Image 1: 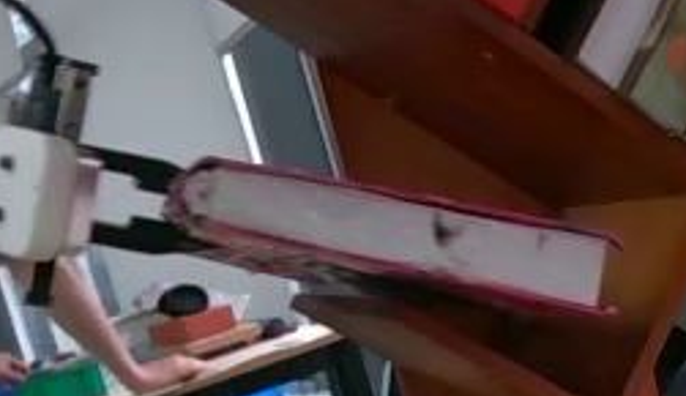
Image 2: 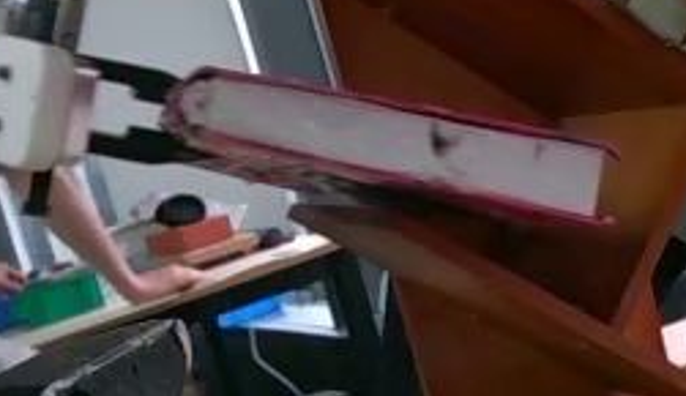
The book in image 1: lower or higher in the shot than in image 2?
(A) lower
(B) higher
(A)
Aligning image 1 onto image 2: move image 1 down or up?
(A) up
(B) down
(A)
